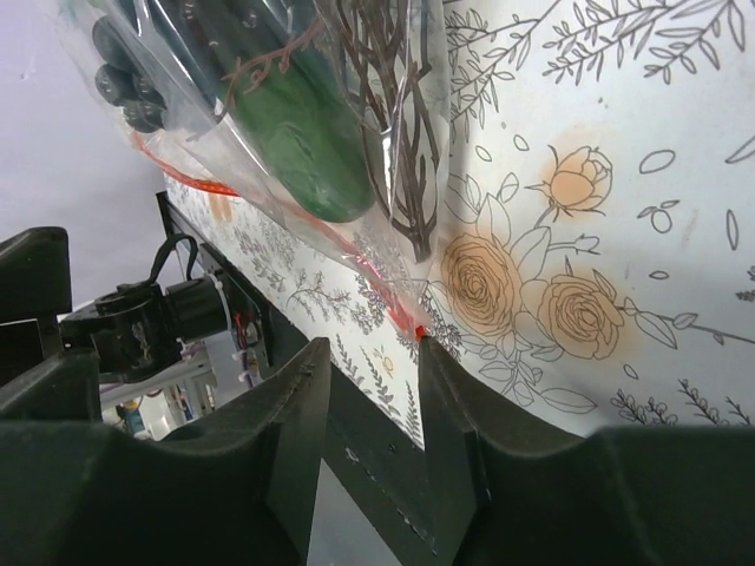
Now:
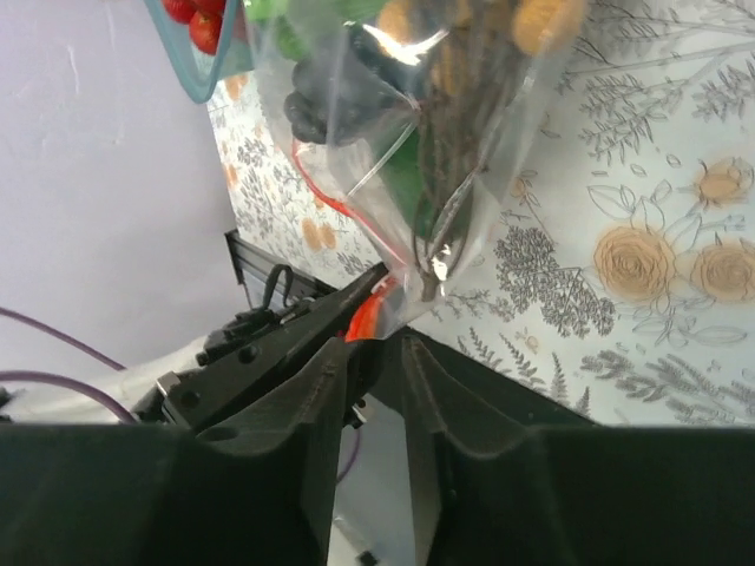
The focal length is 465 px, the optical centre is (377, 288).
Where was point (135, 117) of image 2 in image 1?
[49, 48]
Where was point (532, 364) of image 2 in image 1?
[389, 390]
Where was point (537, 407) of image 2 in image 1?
[396, 441]
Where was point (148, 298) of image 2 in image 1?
hidden
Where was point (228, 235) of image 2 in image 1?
[159, 195]
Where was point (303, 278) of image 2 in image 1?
[214, 252]
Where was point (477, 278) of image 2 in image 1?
[339, 277]
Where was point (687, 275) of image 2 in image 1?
[534, 311]
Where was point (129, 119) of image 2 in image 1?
[41, 50]
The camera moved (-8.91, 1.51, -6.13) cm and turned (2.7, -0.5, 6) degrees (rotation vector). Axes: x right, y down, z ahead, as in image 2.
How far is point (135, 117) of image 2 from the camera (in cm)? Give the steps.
In image 1: (49, 48)
Lens distortion: small
Without the rotation = (49, 48) rotated by (-2.7, 0.5, -6) degrees = (40, 110)
Shift in x = 40 - 135 = -95 px
Pixels from centre = 40 - 377 = -337 px
Depth = (focal length × move right - pixels from centre × move ahead) / shift = (465 × (-8.91) - (-337) × (-6.13)) / (-95) = (-4143.15 - 2065.81) / (-95) = -6208.96 / (-95) = 65.4 cm
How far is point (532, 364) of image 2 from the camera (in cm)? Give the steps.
In image 1: (389, 390)
Lens distortion: small
Without the rotation = (389, 390) rotated by (-2.7, 0.5, -6) degrees = (405, 411)
Shift in x = 405 - 532 = -127 px
Pixels from centre = 405 - 377 = 28 px
Depth = (focal length × move right - pixels from centre × move ahead) / shift = (465 × (-8.91) - 28 × (-6.13)) / (-127) = (-4143.15 - (-171.64)) / (-127) = -3971.51 / (-127) = 31.3 cm
